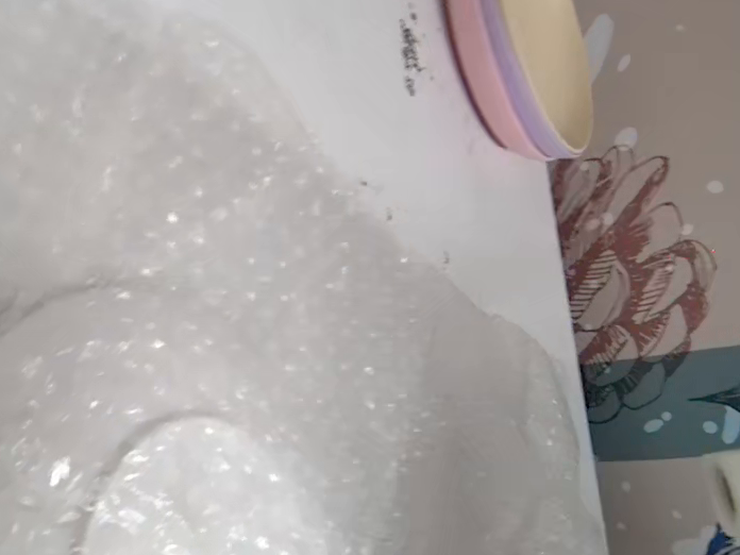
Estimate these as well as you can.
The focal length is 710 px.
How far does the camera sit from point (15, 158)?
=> approx. 0.187 metres
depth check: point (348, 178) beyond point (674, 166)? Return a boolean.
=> false
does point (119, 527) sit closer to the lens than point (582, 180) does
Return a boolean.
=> true
